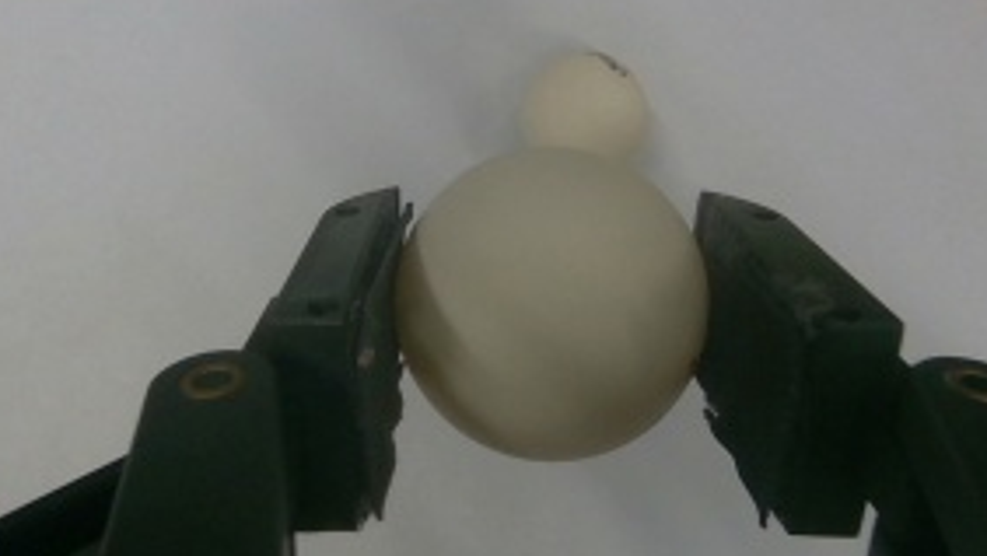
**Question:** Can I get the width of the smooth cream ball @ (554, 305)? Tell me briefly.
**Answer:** I'd say 3.7 cm.

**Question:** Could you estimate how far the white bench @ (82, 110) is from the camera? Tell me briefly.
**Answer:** That's 24.2 cm.

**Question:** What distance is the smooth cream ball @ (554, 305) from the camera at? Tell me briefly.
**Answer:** Maybe 8.7 cm.

